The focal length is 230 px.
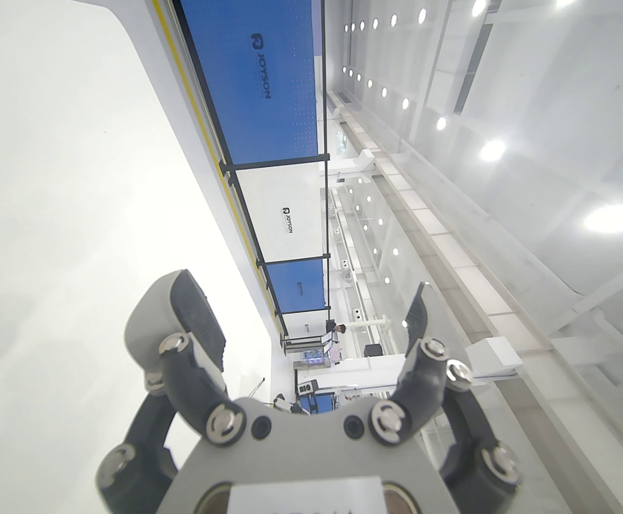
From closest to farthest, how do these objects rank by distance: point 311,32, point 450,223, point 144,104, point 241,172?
1. point 144,104
2. point 311,32
3. point 241,172
4. point 450,223

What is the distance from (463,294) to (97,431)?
491.3 cm

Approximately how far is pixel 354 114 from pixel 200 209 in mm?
10528

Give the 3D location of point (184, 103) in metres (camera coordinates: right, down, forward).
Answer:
(-0.880, -1.197, 1.557)

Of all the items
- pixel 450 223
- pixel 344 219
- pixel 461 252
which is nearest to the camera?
pixel 461 252

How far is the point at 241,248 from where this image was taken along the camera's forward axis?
2.435 metres

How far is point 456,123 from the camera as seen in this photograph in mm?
4762

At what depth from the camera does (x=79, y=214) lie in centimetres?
19.5

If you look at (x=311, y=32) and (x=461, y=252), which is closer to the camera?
(x=311, y=32)

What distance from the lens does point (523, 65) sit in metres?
3.384

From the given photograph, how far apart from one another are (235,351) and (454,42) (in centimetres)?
742.3

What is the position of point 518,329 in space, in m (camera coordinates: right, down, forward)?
(3.251, 0.902, 3.304)

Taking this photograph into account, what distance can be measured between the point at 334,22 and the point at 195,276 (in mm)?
11926

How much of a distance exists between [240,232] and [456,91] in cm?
575.5

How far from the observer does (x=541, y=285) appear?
3.222m

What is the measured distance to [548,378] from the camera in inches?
111.45

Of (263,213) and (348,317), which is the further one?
(348,317)

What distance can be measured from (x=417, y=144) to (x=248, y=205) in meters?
5.760

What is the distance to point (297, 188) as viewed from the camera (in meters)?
2.217

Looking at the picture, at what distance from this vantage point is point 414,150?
5.995 meters

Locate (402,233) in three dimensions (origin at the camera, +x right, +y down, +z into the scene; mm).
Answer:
(2442, -947, 5595)

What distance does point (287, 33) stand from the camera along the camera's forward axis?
1557 millimetres
